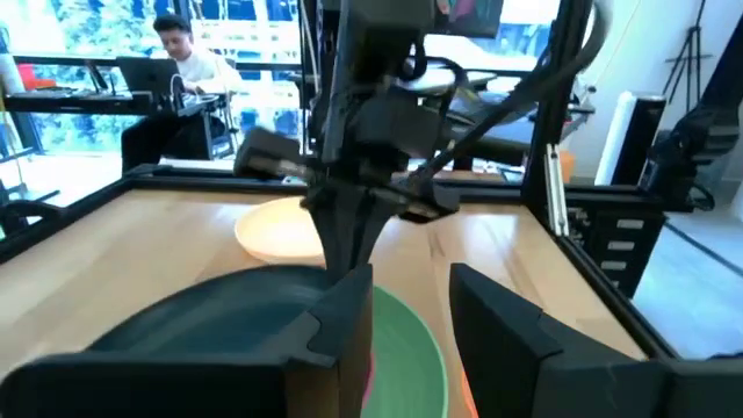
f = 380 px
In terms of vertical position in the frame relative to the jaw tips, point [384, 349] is further down.
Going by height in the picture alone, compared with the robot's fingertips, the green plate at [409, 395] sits lower.
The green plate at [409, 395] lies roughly 0.209 m from the fingertips.
